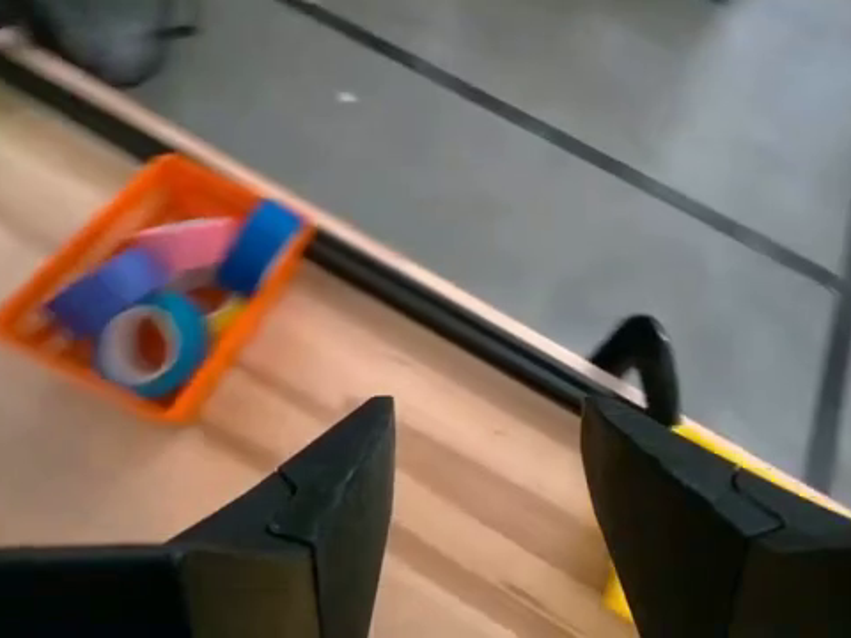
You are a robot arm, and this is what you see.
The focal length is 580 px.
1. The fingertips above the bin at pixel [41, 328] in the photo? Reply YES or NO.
NO
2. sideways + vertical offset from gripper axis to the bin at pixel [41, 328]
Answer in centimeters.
23.3 cm to the left, then 6.0 cm down
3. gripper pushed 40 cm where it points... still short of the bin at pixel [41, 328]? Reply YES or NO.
NO
